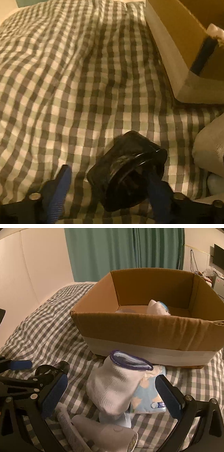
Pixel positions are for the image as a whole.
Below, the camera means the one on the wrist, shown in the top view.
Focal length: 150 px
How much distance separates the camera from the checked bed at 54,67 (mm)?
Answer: The depth is 172 millimeters.
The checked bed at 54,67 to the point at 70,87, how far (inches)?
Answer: Around 1.4 inches, point to point.
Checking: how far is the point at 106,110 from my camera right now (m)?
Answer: It's about 0.166 meters away.
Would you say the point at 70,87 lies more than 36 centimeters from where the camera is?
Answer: No.
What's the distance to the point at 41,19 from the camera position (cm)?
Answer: Its depth is about 23.2 centimeters.
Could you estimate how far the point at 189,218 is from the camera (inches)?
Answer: About 2.0 inches from the camera.
